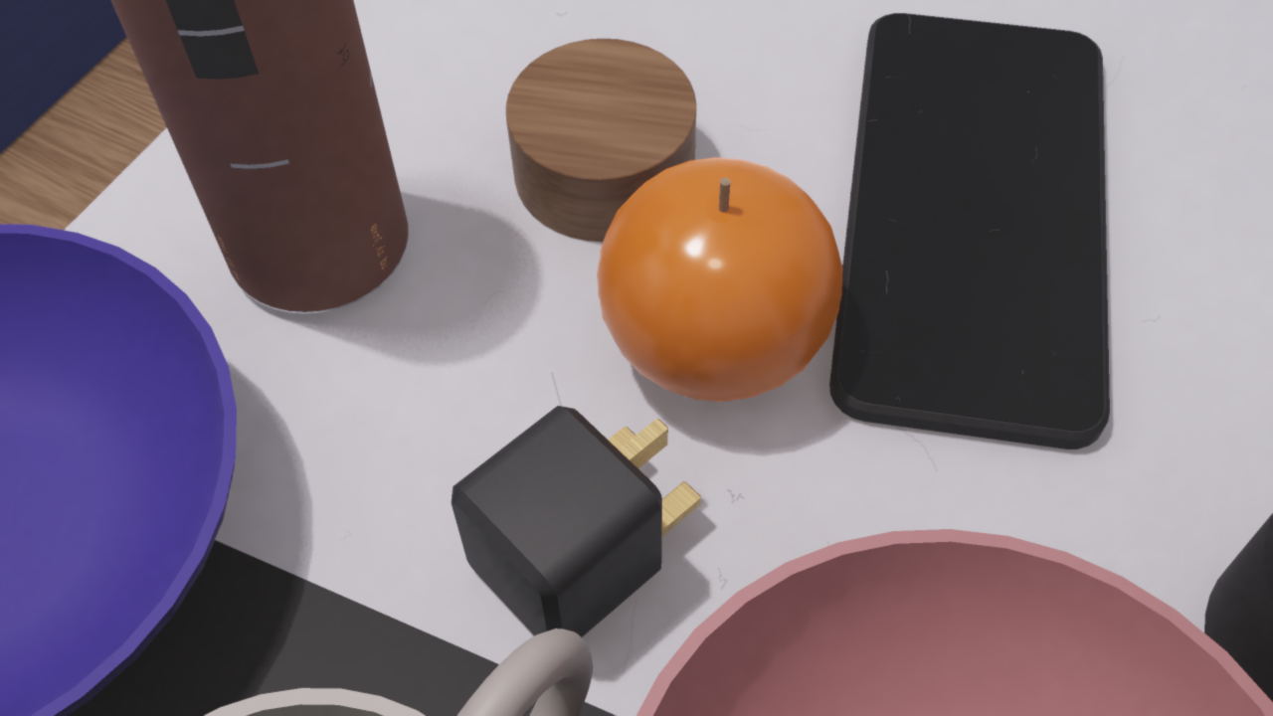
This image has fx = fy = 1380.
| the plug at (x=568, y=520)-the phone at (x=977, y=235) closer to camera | the plug |
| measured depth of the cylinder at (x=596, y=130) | 391 millimeters |
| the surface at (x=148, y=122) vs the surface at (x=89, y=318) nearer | the surface at (x=89, y=318) |
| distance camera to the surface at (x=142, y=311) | 361 millimeters |
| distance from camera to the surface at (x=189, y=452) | 350 millimeters |
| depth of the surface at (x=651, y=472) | 364 millimeters |
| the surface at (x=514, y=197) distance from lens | 415 millimeters |
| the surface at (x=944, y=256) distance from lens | 391 millimeters |
